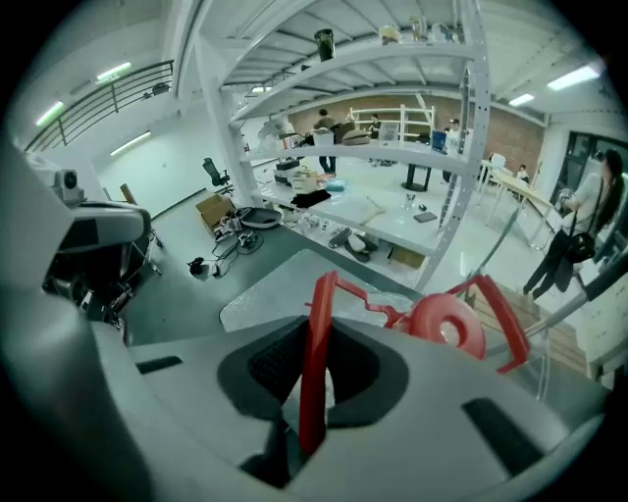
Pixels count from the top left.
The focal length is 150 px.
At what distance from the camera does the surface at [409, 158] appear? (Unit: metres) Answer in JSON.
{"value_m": 0.485}

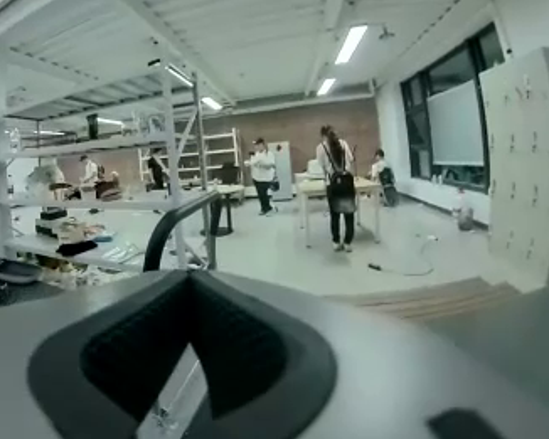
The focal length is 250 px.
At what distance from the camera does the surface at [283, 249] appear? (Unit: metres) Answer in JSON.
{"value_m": 3.486}

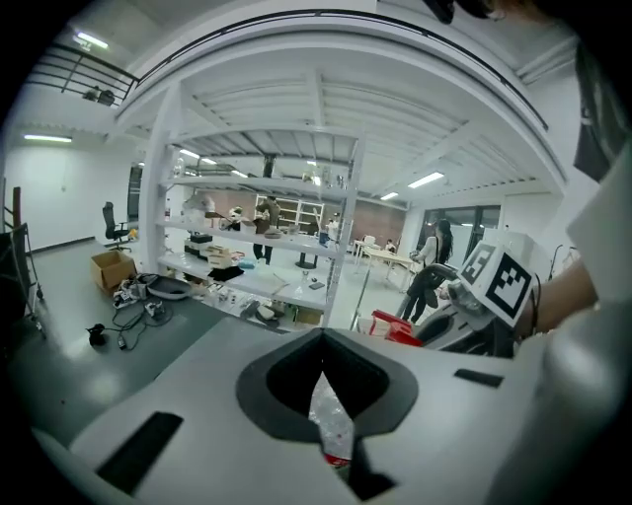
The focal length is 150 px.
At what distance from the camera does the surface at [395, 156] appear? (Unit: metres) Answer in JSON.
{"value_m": 2.526}

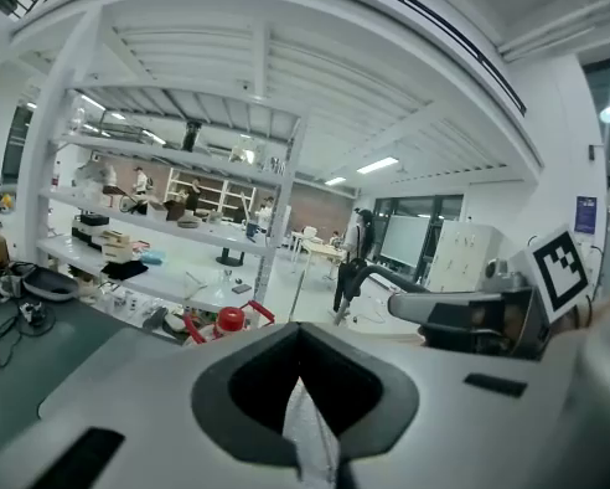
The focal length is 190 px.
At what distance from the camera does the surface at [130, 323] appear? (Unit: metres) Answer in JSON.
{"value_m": 1.047}

